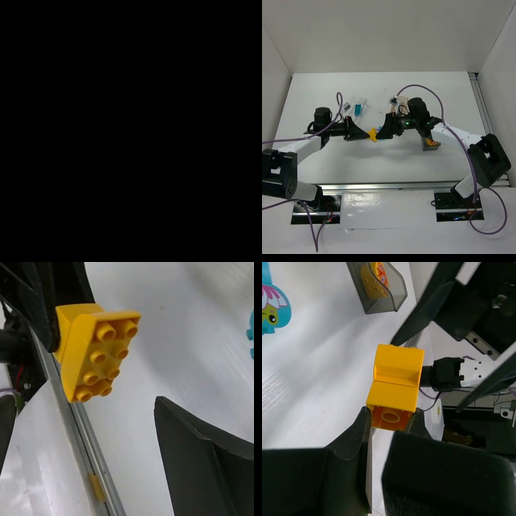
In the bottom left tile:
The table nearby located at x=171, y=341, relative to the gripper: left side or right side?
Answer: right
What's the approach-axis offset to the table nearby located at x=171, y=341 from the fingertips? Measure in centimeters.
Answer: 12.9 centimeters
